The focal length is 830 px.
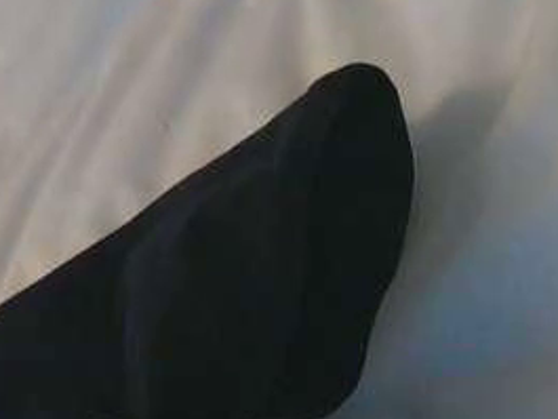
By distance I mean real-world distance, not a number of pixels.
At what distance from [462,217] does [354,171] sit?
2.8cm

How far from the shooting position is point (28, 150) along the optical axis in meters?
0.39

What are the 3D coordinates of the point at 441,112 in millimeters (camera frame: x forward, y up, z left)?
(233, 26, -42)

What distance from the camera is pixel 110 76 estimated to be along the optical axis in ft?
1.25

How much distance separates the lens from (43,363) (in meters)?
0.27

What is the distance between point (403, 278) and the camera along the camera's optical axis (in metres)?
0.21

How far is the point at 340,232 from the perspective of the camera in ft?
0.67

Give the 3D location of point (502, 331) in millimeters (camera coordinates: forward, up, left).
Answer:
(184, -26, -46)

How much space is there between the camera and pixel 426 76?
245 millimetres

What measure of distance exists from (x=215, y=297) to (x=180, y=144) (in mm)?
132

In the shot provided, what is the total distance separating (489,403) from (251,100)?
0.15 metres

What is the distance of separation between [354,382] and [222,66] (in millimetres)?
162

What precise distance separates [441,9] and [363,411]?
0.12m

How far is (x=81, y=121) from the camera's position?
14.68 inches

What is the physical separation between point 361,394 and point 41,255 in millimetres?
170

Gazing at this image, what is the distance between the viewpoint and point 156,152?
316mm

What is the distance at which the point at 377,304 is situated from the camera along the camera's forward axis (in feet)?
0.67

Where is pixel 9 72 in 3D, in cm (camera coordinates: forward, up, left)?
(45.9, 7.9, 15.4)
